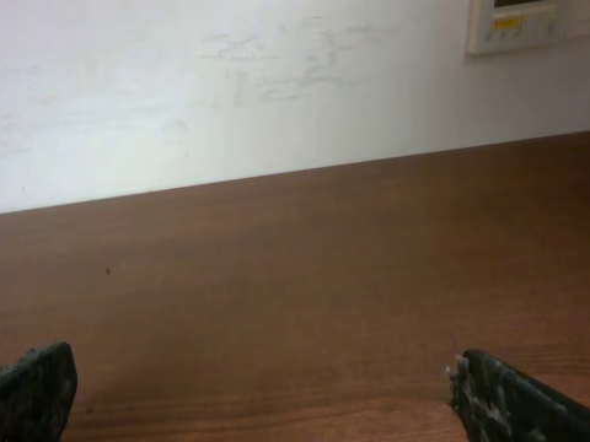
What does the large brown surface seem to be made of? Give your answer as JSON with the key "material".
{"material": "wood"}
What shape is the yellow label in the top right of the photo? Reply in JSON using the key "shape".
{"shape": "rectangle"}
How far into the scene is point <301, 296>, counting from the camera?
37.3 cm.
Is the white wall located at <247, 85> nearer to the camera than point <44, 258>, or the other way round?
Point <44, 258>.
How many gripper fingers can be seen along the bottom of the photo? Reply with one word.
Two
